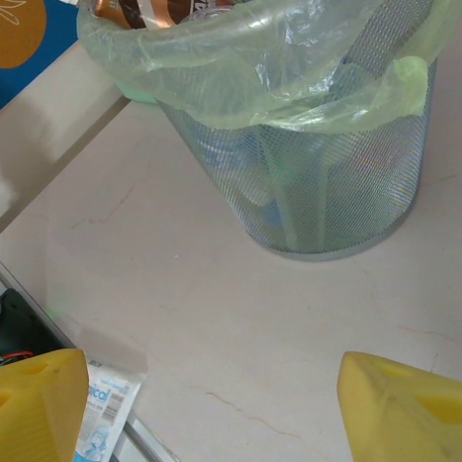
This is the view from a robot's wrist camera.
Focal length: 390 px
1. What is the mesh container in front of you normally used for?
Holding rubbish
2. Looking at the gripper, is the packet at (99, 420) off to its left or its right? Tell me briefly.
Measured against the claw, the packet at (99, 420) lies left.
3. how far forward must the claw go to be level with the packet at (99, 420)
Use a full sentence.
Ignoring sideways offset, the packet at (99, 420) is ahead of the fingertips along the gripper's axis by 0.200 m.
4. How far should you strafe to line up with the bin at (328, 183)? Use a full sentence.
To line the gripper up with the bin at (328, 183), it needs to move 0.091 m to the right.
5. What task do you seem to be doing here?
I seem to be picking up litter to put in the bin.
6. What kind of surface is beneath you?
A pale, smooth floor with faint cracks or veins
